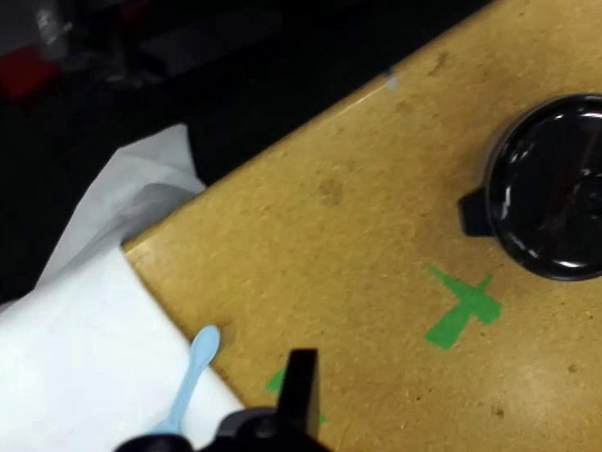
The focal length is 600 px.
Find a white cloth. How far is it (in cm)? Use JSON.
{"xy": [6, 413], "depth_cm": 51.3}
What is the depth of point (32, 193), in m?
1.210
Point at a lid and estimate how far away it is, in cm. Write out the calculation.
Pixel: (580, 169)
Opposite edges: (571, 96), (584, 279)
Size in the image = sqrt((584 - 571)^2 + (279 - 96)^2) = 183 px
Physical size: about 12.1 cm
Distance = focal length * physical size / size in the image = 600 * 12.1 / 183 = 39.7 cm
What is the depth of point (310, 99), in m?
1.177
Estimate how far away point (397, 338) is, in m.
0.503
